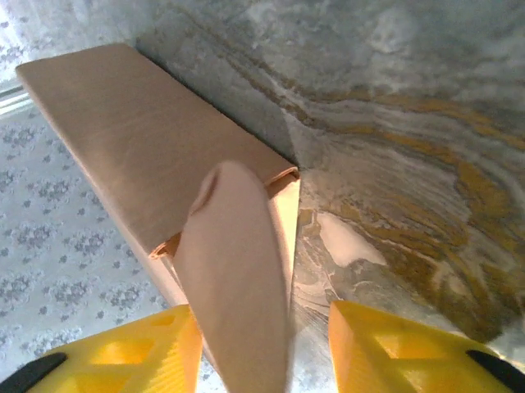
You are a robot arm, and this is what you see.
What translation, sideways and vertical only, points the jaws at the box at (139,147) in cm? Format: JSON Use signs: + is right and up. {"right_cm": -4, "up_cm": 5}
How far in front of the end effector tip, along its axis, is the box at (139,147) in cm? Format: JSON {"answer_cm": 2}
